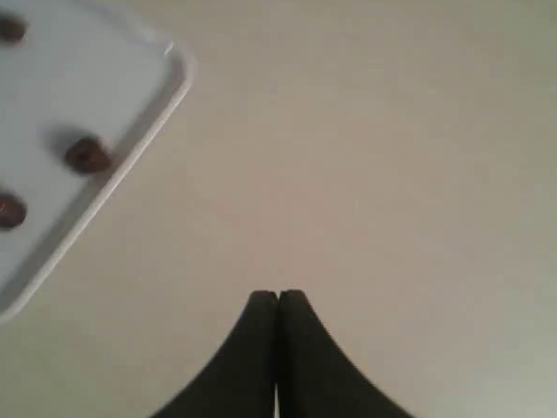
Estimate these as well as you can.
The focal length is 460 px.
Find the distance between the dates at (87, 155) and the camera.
From the viewpoint of this photo, the dates at (87, 155) are 323 mm away.
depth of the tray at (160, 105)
The camera is separated from the tray at (160, 105) by 350 mm.
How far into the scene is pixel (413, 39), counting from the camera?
The distance between the lens and pixel (413, 39) is 387 mm.
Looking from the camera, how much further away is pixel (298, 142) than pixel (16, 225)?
In this image, pixel (298, 142) is behind pixel (16, 225) by roughly 47 mm.
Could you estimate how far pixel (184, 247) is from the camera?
The camera's distance to pixel (184, 247) comes out to 337 mm.
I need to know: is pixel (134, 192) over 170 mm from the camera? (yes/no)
yes
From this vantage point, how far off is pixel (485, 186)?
The camera sees pixel (485, 186) at a depth of 372 mm.
